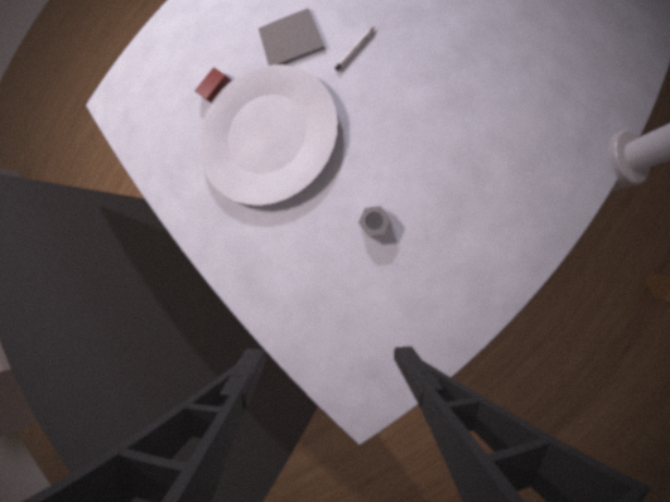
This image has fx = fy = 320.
- Quick sanity check: the plate @ (268, 134) more than 90 centimeters out from the camera? Answer yes or no.
- no
- I want to know how far the tile @ (290, 38) is from the camera.
- Looks like 45.3 centimeters.
- Estimate depth: the pen @ (353, 49).
- Roughly 43.4 centimeters.
- Compute the depth of the nut @ (367, 213) in camera coordinates.
- The nut @ (367, 213) sits about 42.6 centimeters away.
- What distance is the block @ (212, 85) from the camera at?
- Somewhere near 46.0 centimeters.
- what's the real distance the tile @ (290, 38) to the pen @ (353, 49)
- It comes to 11.5 centimeters.
- Depth-wise, which is further back, the spot at pixel (169, 121) or the spot at pixel (530, 380)?
- I think the spot at pixel (530, 380).
